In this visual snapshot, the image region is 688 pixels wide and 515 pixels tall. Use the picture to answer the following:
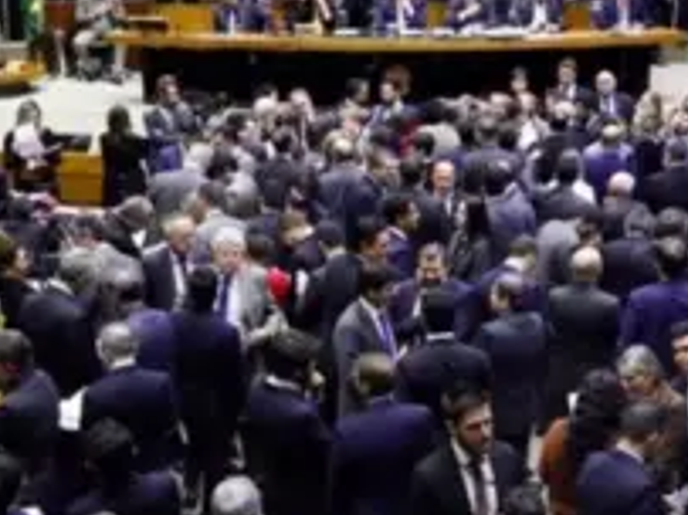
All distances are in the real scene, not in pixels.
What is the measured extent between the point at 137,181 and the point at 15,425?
20.1 ft

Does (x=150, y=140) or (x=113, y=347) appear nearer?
(x=113, y=347)

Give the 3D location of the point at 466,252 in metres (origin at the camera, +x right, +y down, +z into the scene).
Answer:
(0.69, -0.03, 8.62)

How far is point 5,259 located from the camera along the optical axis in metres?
7.09

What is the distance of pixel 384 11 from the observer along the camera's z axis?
1627 cm

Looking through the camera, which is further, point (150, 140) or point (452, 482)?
point (150, 140)

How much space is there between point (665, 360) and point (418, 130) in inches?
183

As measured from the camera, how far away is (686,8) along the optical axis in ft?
60.4

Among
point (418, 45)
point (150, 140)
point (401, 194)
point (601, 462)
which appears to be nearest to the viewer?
point (601, 462)

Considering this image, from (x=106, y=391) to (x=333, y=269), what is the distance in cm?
187

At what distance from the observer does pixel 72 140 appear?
43.8ft

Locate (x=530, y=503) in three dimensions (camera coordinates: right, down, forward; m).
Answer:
(0.53, 0.69, 4.33)

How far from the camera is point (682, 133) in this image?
36.5ft

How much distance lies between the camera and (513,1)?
16.2m

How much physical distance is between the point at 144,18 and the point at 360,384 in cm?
1169

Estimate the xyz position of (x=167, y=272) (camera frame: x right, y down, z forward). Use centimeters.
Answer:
(-89, 8, 780)

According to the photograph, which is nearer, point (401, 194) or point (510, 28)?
point (401, 194)

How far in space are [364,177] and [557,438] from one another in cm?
366

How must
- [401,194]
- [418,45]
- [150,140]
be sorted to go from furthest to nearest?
[418,45] > [150,140] > [401,194]

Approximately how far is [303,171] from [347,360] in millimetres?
3504

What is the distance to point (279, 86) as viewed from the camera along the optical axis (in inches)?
625

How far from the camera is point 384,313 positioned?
6.49 metres

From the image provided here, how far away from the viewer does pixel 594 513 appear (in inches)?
190
